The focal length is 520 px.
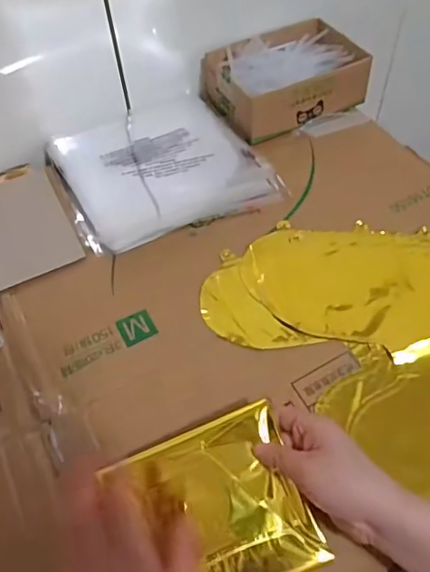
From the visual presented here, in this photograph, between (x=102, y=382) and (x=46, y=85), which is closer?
(x=102, y=382)

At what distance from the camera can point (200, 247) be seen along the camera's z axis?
0.579 metres

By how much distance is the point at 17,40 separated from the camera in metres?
0.636

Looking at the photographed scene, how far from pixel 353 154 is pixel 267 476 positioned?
41.6cm

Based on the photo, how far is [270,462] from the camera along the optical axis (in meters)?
0.419

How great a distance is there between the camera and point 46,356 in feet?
1.668

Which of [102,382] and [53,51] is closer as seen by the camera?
[102,382]

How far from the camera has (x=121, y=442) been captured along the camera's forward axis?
18.05 inches

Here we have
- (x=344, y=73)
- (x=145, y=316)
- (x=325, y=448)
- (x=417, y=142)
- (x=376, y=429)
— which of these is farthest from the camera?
(x=417, y=142)

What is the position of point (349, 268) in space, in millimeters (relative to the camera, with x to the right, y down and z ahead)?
(138, -19, 539)

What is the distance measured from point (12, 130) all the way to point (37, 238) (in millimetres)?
164

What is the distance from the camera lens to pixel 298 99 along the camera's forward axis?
2.149 ft

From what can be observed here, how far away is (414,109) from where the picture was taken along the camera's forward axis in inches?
58.67

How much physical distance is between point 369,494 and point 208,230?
1.069ft

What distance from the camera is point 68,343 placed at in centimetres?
51.6

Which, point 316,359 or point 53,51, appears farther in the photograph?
point 53,51

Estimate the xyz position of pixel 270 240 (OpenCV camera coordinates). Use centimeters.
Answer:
(6.0, -5.1, 57.4)

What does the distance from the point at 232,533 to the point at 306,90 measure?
51.0 cm

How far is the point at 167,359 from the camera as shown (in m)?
0.501

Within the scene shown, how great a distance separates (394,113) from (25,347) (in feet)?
4.479

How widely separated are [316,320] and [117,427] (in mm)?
211

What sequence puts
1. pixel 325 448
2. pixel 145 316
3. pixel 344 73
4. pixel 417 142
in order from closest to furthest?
pixel 325 448, pixel 145 316, pixel 344 73, pixel 417 142

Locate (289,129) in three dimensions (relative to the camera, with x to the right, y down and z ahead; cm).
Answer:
(9.8, -20.8, 67.6)
